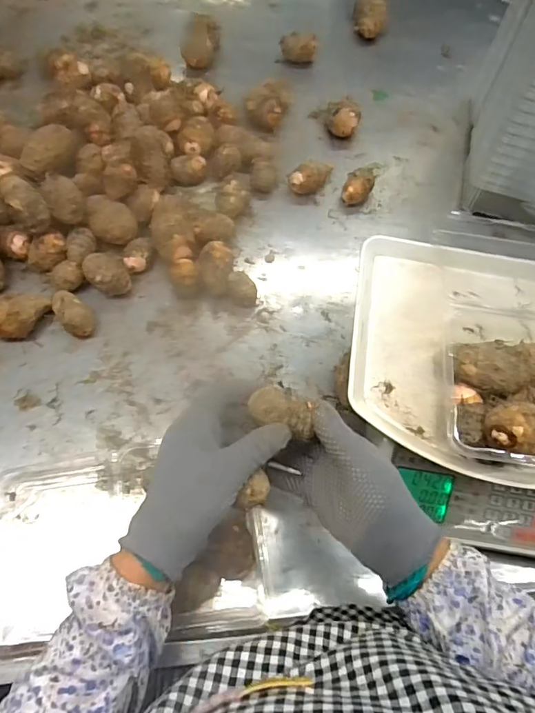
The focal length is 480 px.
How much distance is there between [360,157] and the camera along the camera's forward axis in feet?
2.384

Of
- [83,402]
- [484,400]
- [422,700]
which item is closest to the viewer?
[422,700]

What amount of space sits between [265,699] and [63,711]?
0.136 m

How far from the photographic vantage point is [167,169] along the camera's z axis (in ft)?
2.093

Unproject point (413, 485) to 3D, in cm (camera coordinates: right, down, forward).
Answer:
(14.5, 12.8, 47.4)

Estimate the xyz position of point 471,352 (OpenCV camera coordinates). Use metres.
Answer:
(0.177, -0.003, 0.413)

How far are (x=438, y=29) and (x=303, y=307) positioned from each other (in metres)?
0.643

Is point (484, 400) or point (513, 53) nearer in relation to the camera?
point (484, 400)

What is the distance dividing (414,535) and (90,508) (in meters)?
0.335

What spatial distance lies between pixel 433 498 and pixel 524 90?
1.519 ft

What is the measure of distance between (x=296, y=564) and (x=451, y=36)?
2.996 feet

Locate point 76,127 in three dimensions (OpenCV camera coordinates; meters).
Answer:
(-0.268, -0.322, 0.672)

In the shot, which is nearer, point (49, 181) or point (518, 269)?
point (518, 269)

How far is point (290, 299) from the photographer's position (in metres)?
0.611

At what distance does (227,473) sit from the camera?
0.338 m

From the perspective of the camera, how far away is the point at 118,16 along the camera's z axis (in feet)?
2.686

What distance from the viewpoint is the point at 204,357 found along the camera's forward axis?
0.562 meters

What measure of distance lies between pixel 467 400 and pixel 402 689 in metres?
0.235

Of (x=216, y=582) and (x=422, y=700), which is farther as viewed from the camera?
(x=216, y=582)

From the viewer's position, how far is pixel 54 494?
0.504m

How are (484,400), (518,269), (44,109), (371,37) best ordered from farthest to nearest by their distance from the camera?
(371,37) > (44,109) > (518,269) > (484,400)

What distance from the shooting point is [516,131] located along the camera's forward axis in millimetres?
572

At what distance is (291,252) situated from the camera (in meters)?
0.645
